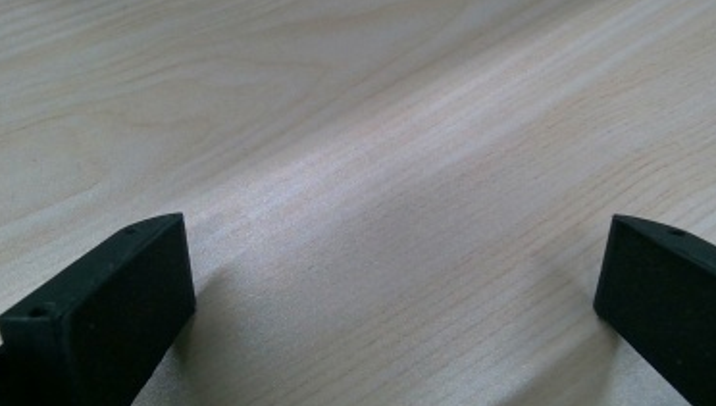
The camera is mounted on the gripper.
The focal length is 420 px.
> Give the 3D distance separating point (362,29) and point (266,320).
133 millimeters.
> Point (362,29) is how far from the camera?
190 millimeters.
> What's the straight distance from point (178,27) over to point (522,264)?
180 millimeters.
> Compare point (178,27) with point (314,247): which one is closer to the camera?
Point (314,247).
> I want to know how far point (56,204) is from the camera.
152 millimeters.
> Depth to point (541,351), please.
127 millimeters.
